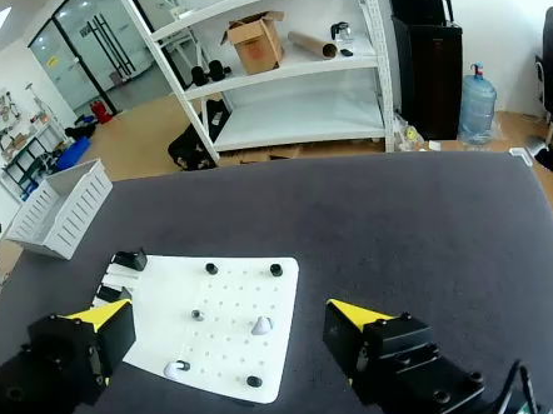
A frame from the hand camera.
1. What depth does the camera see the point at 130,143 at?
264.6 centimeters
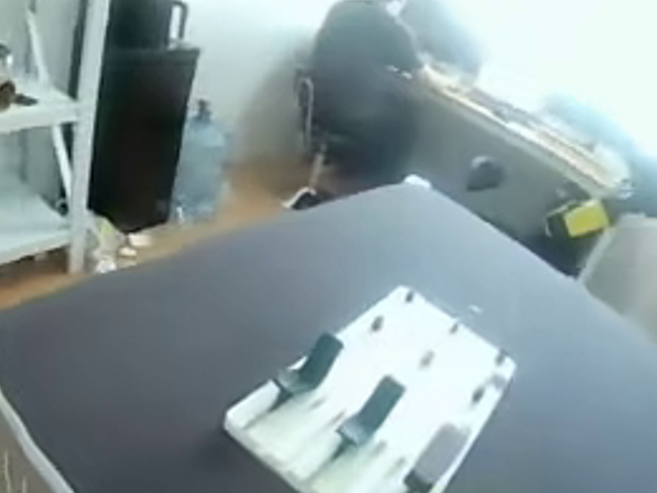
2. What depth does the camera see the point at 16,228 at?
144.8 centimeters
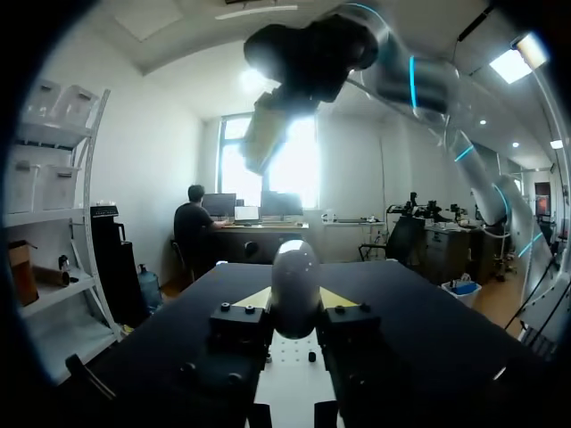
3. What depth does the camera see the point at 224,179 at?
289.0 centimeters
